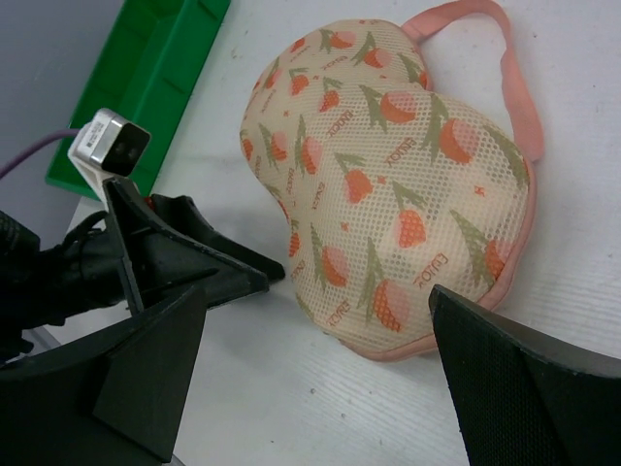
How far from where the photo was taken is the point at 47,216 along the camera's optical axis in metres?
0.673

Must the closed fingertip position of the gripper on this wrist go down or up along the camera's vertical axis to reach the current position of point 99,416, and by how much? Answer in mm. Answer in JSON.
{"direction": "down", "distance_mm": 19}

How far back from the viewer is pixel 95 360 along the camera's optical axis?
78 millimetres

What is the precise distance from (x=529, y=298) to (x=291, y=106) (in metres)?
0.218

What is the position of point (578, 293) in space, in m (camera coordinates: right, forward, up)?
(0.150, 0.218, -0.031)

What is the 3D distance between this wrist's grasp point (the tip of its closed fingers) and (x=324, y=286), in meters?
0.104

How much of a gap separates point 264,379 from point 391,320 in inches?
6.08

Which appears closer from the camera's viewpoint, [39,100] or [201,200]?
[201,200]

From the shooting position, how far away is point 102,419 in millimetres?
79

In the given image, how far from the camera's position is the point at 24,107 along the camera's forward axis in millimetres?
627

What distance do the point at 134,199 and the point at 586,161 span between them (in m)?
0.287

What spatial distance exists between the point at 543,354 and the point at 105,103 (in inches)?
30.14

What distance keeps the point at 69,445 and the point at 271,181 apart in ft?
0.899

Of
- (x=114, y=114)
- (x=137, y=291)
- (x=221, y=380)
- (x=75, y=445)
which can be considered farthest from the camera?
(x=221, y=380)

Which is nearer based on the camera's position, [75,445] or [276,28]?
[75,445]

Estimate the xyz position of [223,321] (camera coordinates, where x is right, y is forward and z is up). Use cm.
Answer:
(-9.3, 37.5, -8.1)

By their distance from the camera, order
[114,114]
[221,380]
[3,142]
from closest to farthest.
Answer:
[114,114]
[221,380]
[3,142]

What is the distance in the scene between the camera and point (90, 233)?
293mm

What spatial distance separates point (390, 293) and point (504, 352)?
133 millimetres

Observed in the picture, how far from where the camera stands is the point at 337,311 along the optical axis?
0.799ft

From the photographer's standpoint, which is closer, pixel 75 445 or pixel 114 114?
pixel 75 445

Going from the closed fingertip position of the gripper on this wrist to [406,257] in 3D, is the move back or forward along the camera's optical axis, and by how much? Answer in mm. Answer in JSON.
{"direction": "forward", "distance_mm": 69}

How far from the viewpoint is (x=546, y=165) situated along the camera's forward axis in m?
0.249

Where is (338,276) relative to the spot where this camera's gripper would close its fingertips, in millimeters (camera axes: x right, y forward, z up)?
(14, 95, -6)

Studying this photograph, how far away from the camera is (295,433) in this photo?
29.4 cm

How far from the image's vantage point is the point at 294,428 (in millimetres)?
295

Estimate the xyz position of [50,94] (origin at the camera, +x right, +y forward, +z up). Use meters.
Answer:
(-0.462, 0.651, 0.250)
